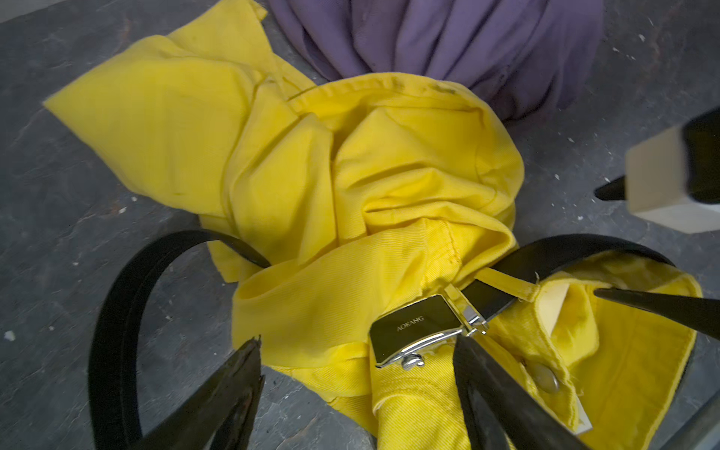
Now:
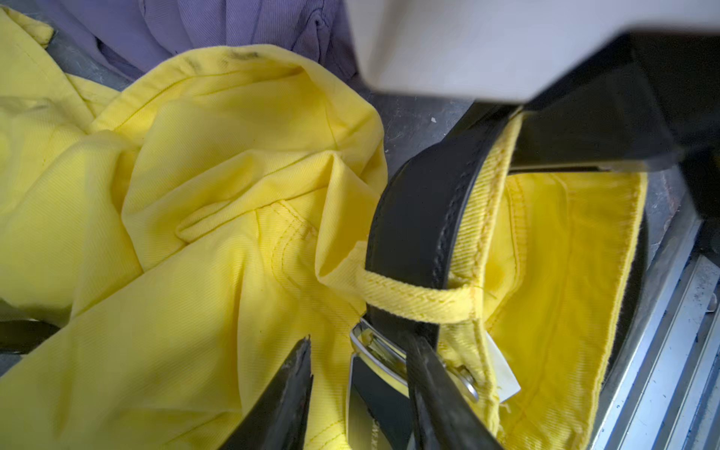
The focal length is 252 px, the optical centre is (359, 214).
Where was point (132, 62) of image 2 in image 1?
[330, 59]
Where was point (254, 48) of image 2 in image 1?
[454, 87]
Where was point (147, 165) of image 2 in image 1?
[352, 153]
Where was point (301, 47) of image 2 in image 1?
[478, 90]
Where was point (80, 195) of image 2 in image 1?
[304, 162]
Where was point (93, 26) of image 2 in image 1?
[310, 23]
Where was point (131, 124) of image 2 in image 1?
[316, 108]
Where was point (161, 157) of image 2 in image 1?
[363, 150]
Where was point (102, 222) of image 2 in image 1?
[320, 188]
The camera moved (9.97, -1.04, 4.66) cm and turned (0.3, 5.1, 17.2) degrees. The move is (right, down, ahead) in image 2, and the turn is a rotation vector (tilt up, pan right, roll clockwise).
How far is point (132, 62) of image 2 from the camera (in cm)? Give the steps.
Same point in image 1: (330, 59)
Lens distortion: small, but non-square pixels can throw off triangulation
Estimated depth ≈ 22.0 cm
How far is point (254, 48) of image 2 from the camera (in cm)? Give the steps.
Same point in image 1: (454, 87)
Lens distortion: small, but non-square pixels can throw off triangulation
Estimated depth ≈ 17.9 cm
